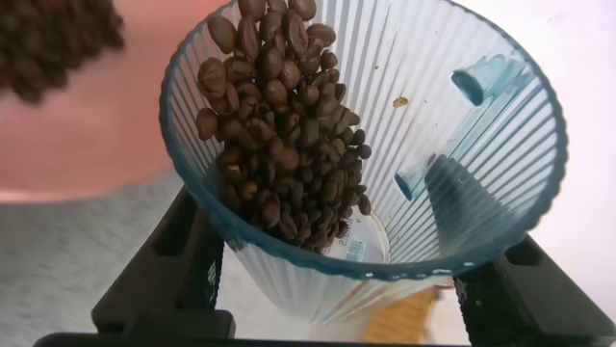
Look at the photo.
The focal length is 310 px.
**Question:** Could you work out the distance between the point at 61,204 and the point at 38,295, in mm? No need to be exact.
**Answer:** 46

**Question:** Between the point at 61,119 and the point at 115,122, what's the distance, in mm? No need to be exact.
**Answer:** 20

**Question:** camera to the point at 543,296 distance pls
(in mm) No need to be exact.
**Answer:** 72

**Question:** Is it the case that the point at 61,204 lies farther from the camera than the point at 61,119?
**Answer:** Yes.

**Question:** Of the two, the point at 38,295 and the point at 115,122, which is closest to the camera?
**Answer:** point at 115,122

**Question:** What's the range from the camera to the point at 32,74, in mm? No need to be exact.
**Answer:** 123

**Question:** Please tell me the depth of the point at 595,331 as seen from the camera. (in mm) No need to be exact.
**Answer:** 64

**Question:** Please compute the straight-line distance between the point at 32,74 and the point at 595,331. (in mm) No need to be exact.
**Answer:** 192

